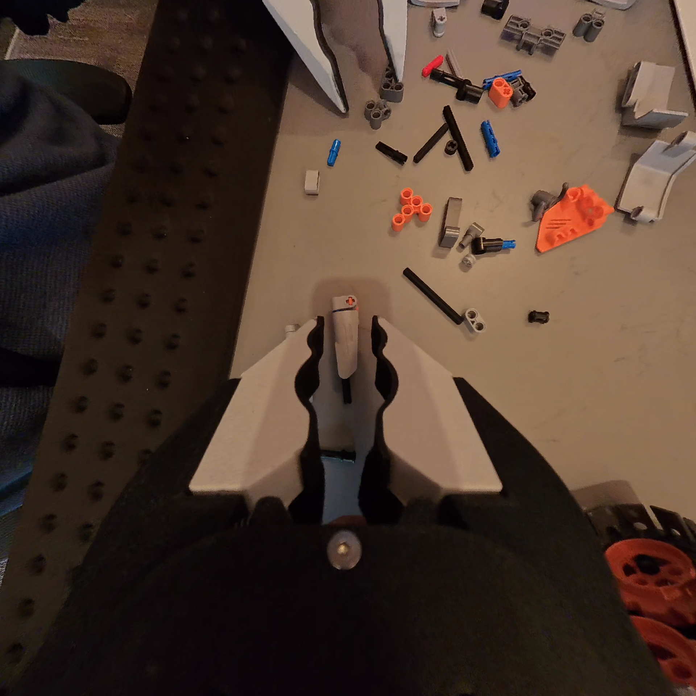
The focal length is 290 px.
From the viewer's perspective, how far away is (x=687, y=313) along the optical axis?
0.17 metres

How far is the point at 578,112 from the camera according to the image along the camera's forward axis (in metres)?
0.19

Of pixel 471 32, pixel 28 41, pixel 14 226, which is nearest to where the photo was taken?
pixel 14 226

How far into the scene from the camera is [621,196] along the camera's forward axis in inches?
6.89

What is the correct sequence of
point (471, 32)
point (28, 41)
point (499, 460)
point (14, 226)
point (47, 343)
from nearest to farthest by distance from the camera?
point (499, 460)
point (14, 226)
point (47, 343)
point (471, 32)
point (28, 41)

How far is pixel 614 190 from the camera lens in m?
0.18

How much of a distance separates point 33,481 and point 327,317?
0.620ft

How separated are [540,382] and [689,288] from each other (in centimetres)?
10.2

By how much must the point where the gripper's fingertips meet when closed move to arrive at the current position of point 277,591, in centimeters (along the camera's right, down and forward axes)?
(-1.1, 5.2, -10.8)

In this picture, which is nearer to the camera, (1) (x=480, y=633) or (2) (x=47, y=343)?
(1) (x=480, y=633)

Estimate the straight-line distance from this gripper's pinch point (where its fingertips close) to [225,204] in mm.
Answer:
107

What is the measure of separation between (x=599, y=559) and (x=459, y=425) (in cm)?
3.4

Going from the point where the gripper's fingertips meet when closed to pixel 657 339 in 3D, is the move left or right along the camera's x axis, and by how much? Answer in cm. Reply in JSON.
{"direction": "right", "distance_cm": 17.6}

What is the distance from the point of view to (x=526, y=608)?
1.70 inches

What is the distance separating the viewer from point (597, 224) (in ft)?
0.57

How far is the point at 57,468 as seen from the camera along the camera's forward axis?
0.16 meters

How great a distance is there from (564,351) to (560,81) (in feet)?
0.58

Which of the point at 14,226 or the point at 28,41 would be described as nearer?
the point at 14,226

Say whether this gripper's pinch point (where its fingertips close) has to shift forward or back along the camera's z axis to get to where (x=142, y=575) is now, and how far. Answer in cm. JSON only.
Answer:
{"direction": "back", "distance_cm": 10.3}

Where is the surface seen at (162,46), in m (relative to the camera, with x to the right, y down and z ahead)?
(-0.124, -0.202, 0.195)

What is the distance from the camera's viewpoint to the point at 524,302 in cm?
17.6

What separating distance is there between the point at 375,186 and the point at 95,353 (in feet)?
0.66

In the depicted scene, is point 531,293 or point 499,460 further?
point 531,293

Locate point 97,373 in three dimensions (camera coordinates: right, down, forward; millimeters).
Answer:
(-144, 15, 168)

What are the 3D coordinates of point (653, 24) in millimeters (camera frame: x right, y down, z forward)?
(200, -211, 191)

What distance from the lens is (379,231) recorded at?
18.9 cm

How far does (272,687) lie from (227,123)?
24.4 cm
